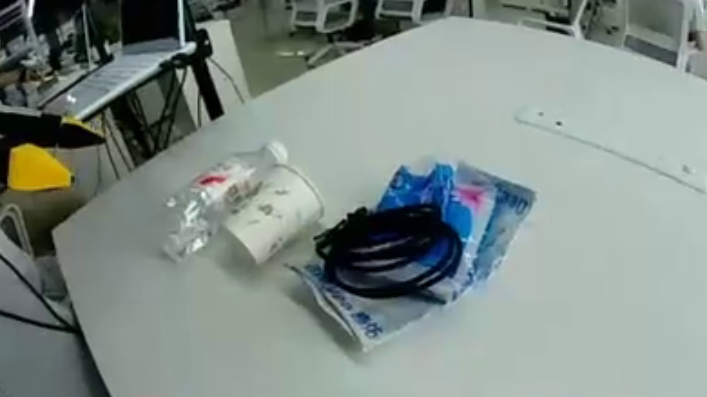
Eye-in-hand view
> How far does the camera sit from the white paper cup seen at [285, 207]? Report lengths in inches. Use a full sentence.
The white paper cup seen at [285, 207] sits 12.9 inches from the camera.
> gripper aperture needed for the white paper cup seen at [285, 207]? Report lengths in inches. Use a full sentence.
The real-world width of the white paper cup seen at [285, 207] is close to 1.9 inches.
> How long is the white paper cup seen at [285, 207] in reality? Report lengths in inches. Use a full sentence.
In real life, the white paper cup seen at [285, 207] is about 3.2 inches long.
